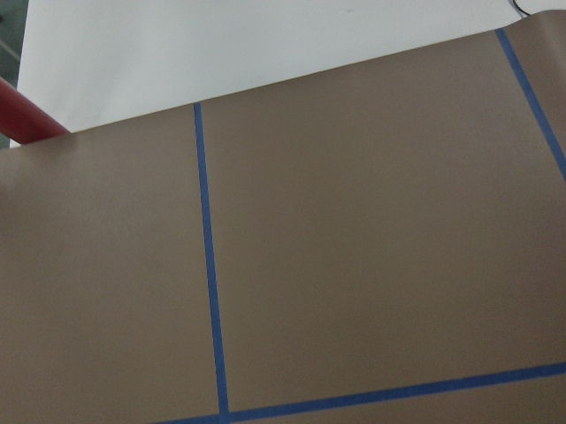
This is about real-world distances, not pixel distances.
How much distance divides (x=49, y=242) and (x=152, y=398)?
0.256 metres

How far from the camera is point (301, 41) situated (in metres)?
0.722

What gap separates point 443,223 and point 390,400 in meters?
0.189

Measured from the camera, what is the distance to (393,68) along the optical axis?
0.532 meters

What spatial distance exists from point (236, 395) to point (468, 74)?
459mm

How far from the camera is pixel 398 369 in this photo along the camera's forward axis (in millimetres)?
398

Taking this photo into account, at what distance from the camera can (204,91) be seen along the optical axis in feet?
2.368

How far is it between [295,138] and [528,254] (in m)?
0.291

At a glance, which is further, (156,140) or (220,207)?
(156,140)

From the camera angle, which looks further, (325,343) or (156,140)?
(156,140)

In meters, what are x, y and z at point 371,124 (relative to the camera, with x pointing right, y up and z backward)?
(0.109, 0.112, -0.508)

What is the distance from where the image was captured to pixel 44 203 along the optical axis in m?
0.570

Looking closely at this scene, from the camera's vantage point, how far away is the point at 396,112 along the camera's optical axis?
506mm

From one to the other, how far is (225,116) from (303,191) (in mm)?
164

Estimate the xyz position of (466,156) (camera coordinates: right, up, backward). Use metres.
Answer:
(0.207, 0.065, -0.465)

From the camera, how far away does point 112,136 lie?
0.591 m

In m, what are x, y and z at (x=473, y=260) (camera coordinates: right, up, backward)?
(0.195, -0.047, -0.421)

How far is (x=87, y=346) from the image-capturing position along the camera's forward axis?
1.560ft

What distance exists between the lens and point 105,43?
82.8 centimetres

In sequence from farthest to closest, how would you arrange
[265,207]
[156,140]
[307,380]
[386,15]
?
[386,15] > [156,140] > [265,207] > [307,380]

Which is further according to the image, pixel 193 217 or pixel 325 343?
pixel 193 217

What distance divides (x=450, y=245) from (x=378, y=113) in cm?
18.6

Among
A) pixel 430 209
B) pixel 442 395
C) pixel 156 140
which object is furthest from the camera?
pixel 156 140
